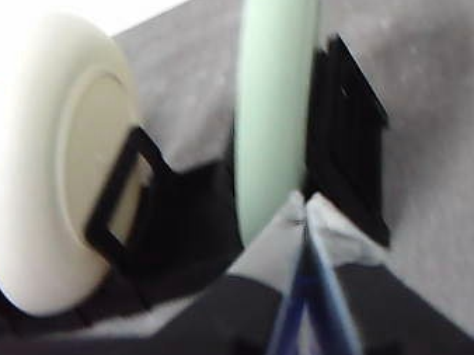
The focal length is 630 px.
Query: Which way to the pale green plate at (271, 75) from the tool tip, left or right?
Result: left
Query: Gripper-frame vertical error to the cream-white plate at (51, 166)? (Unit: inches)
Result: 3.8 down
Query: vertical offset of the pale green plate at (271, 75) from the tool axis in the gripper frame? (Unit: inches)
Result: 0.9 down
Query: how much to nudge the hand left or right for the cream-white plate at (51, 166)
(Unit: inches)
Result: 5.7 to the left
